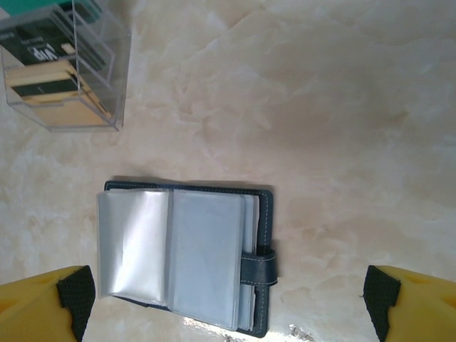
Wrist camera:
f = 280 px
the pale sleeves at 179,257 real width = 9.5 centimetres
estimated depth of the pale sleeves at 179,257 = 21.9 centimetres
